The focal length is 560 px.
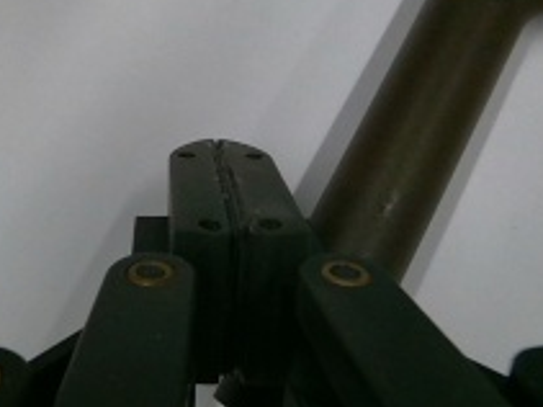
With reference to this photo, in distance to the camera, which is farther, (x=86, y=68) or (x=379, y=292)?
(x=86, y=68)

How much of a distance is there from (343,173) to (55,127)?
6.0cm

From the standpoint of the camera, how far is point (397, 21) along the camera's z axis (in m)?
0.124

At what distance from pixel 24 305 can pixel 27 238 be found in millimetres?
13

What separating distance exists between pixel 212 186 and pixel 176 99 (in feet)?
0.112

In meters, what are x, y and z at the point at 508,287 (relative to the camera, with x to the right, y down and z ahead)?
(0.043, 0.016, 0.114)

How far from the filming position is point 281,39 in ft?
0.398

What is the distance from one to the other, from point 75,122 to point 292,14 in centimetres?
5.2

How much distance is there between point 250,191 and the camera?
8.9 cm

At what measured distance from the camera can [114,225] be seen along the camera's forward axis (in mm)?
110

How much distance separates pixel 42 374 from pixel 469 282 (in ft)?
0.267

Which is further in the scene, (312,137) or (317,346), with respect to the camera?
(312,137)

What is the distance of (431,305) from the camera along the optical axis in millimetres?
112

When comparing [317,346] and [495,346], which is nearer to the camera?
[317,346]

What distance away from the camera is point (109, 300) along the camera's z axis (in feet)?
0.216

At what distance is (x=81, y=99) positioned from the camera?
0.115 m

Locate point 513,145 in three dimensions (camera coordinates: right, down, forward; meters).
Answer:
(0.047, -0.012, 0.120)

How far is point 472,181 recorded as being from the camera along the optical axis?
11.7cm

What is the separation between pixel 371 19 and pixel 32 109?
0.076 metres

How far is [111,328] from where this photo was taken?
61mm

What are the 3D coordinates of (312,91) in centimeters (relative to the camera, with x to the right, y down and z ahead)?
(0.8, -2.3, 11.9)
